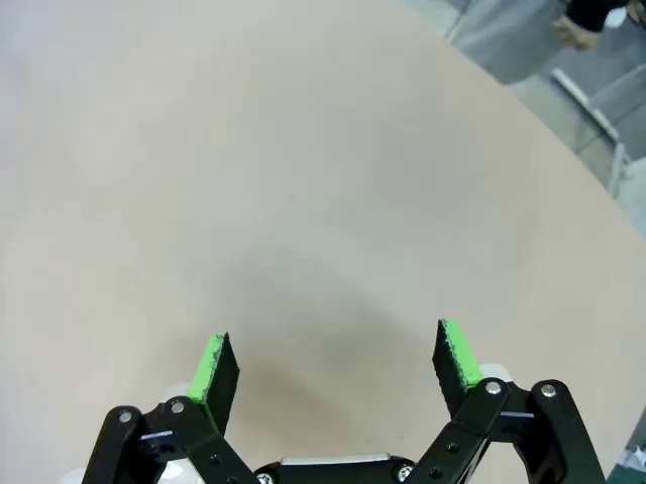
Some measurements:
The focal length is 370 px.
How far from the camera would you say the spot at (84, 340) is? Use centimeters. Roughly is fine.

Around 22 centimeters

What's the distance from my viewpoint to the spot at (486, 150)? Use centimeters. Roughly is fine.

Around 28 centimeters

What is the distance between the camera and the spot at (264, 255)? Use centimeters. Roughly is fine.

Around 25 centimeters

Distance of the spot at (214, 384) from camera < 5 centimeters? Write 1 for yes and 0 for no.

0

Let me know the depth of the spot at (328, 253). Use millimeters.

Around 252 millimeters

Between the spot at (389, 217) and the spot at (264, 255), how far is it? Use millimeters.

Around 92 millimeters

